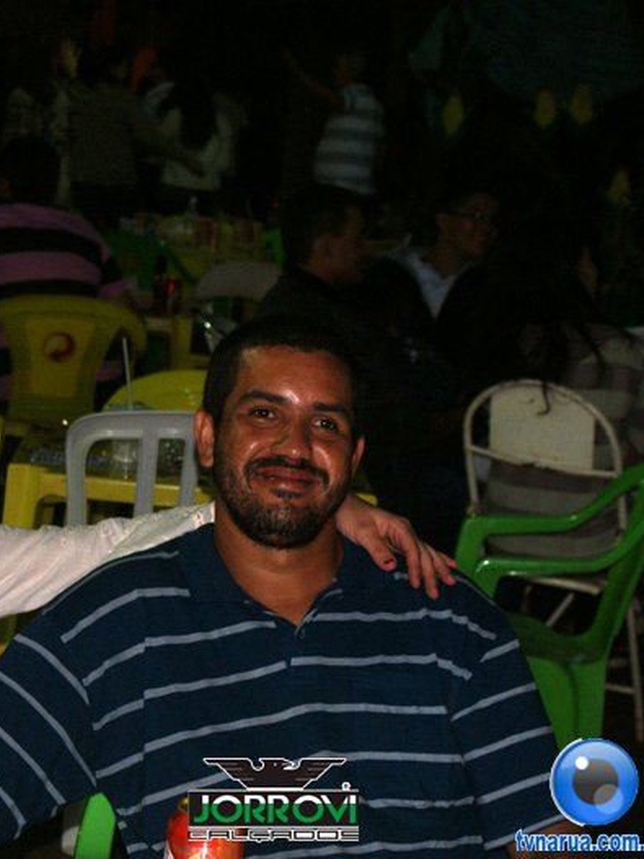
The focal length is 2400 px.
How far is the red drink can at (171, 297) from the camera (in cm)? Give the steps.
Edge pixels: (171, 275), (171, 315)
Physical span ≈ 12.1 cm
Span in pixels = 315 - 275 = 40 px
Depth = focal length · physical span / span in pixels = 2400 · 12.1 / 40 = 726.0 cm
